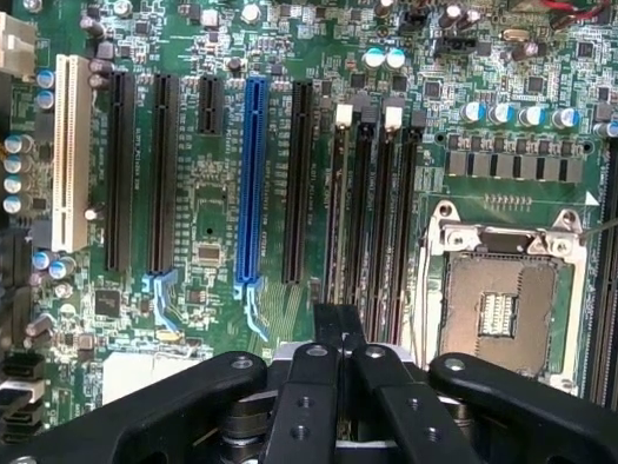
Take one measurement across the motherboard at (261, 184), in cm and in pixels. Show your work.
Physical span ≈ 27.3 cm
Edge pixels: (6, 200), (607, 164)
Span in pixels = √((607 - 6)² + (200 - 164)²) = 602 px
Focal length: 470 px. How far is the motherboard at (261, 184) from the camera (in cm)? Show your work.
Depth = focal length × physical span / span in pixels = 470 × 27.3 / 602 = 21.3 cm
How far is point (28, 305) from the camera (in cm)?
21.7
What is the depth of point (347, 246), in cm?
21.2
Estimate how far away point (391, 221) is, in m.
0.21
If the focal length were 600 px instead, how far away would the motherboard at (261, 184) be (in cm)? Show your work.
Depth = focal length × physical span / span in pixels = 600 × 27.3 / 602 = 27.2 cm
